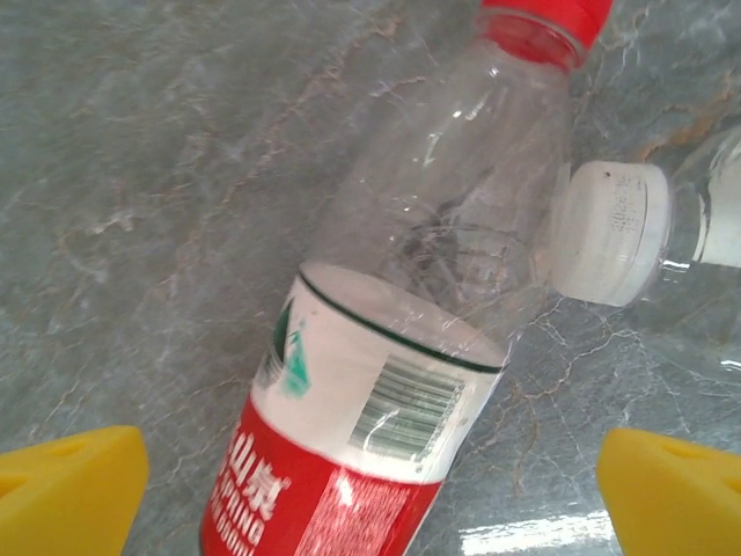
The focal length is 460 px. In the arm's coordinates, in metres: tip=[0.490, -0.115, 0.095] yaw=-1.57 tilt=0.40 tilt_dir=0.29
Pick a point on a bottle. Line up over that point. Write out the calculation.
Bottle: pixel (415, 294)
Going straight down, the gripper lands at: (380, 416)
Error right in the picture ~ 0.008 m
Error up in the picture ~ 0.030 m
Picture right, in the arm's axes = (cos(yaw), sin(yaw)) = (cos(-1.57), sin(-1.57)) = (0.001, -1.000)
Picture up, in the arm's axes = (-sin(yaw), cos(yaw)) = (1.000, 0.001)
Move = error right * picture right + error up * picture up = 0.008 * (0.001, -1.000) + 0.030 * (1.000, 0.001) = (0.030, -0.008) m
Goal = tip + move = (0.490, -0.115) + (0.030, -0.008) = (0.520, -0.123) m
Distance to move = sqrt(0.030**2 + (-0.008)**2) = 0.031 m
Lined up to begin with (within 0.02 m)? 0.031 >= 0.02, so no
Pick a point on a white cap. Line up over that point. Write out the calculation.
White cap: pixel (614, 209)
Going straight down, the gripper lands at: (380, 416)
Error right in the picture ~ 0.058 m
Error up in the picture ~ 0.050 m
Picture right, in the arm's axes = (cos(yaw), sin(yaw)) = (cos(-1.57), sin(-1.57)) = (0.001, -1.000)
Picture up, in the arm's axes = (-sin(yaw), cos(yaw)) = (1.000, 0.001)
Move = error right * picture right + error up * picture up = 0.058 * (0.001, -1.000) + 0.050 * (1.000, 0.001) = (0.050, -0.058) m
Goal = tip + move = (0.490, -0.115) + (0.050, -0.058) = (0.540, -0.173) m
Distance to move = sqrt(0.050**2 + (-0.058)**2) = 0.077 m
Lined up to begin with (within 0.02 m)? 0.077 >= 0.02, so no
